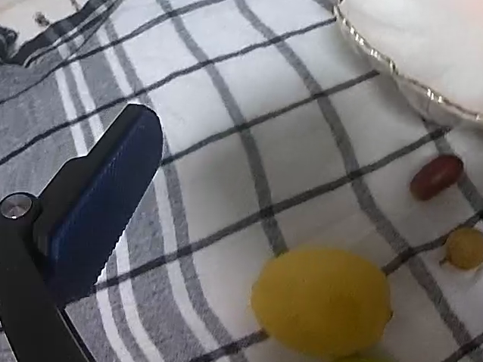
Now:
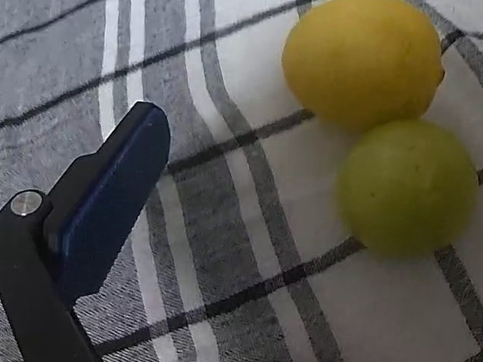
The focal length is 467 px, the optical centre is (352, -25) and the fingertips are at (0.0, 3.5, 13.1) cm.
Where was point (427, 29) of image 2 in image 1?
[375, 278]
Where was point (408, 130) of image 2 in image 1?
out of view
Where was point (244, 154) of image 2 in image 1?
[231, 361]
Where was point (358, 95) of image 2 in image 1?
[317, 345]
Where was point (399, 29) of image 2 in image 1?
[347, 300]
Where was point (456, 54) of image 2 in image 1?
[408, 273]
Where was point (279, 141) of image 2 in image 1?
[259, 351]
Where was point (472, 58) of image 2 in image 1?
[422, 277]
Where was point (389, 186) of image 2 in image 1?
out of view
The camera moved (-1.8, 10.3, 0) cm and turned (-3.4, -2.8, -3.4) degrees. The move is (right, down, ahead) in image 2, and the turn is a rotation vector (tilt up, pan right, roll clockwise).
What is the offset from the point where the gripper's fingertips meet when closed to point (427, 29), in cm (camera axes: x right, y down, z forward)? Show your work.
Match in image 1: (375, 278)
Lens distortion: too large to triangulate
Estimated depth ≈ 17.4 cm
Right of the camera = (x - centre x) · depth / focal length = (427 - 352) · 17.4 / 467 = 2.8 cm
Down from the camera = (y - centre y) · depth / focal length = (29 - (-25)) · 17.4 / 467 = 2.0 cm
From the fingertips = (right, down, depth) - fingertips = (2.8, 2.0, 17.4) - (0.0, 3.5, 13.1) = (2.8, -1.5, 4.3) cm
Would the fingertips close on that exact spot? no
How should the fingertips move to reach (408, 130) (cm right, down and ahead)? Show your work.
Match in image 1: out of view, so can't triangulate
Estimated depth ≈ 14.4 cm
Right of the camera ≈ 1.8 cm
Down from the camera ≈ 5.0 cm
From the fingertips = (right, down, depth) - fingertips = (1.8, 5.0, 14.4) - (0.0, 3.5, 13.1) = (1.8, 1.5, 1.3) cm
Would the fingertips close on that exact spot? no
